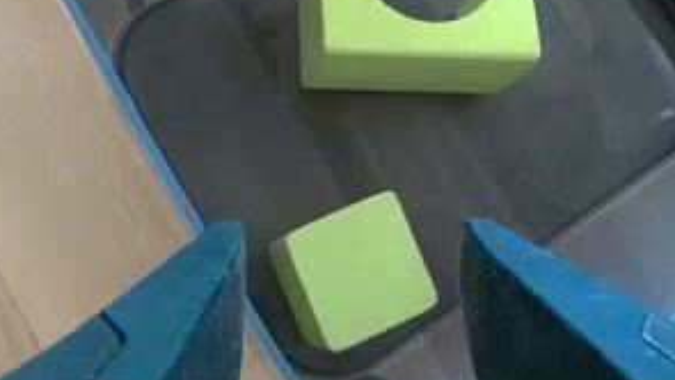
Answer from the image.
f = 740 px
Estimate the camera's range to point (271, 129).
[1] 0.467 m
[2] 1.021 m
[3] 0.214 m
[3] 0.214 m

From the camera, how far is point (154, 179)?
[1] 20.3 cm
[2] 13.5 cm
[1] 20.3 cm

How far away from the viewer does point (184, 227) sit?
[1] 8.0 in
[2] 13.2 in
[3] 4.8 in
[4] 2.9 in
[1] 8.0 in

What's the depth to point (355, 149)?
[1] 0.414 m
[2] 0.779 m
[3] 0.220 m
[3] 0.220 m

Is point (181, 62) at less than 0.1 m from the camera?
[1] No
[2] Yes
[1] No

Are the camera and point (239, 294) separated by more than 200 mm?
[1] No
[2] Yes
[1] No

